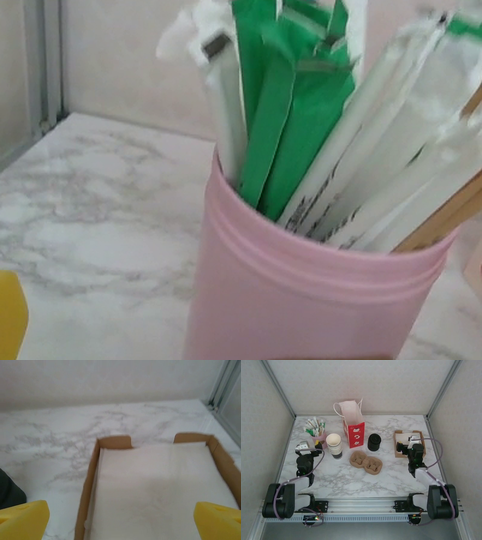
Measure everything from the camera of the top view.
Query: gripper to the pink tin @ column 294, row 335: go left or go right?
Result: Right.
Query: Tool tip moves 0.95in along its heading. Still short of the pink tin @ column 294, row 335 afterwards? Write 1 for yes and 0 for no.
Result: 1
